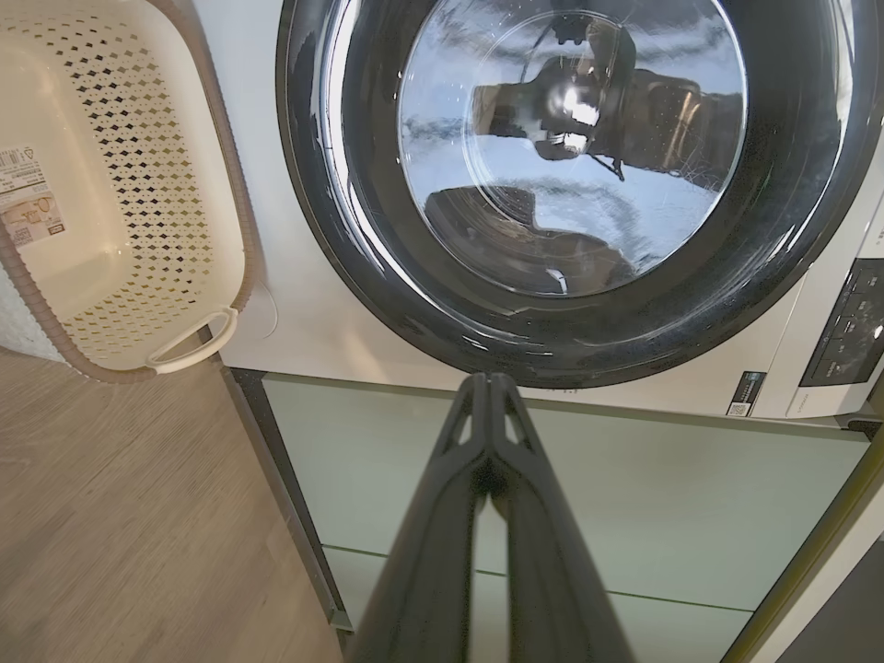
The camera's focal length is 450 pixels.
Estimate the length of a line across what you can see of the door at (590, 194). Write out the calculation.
Physical size ≈ 46.9 cm
Opposite edges: (296, 194), (855, 194)
Size in pixels = 855 − 296 = 559 px
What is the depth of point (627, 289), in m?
0.448
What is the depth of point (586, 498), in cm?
62.7
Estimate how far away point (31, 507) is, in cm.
40.4
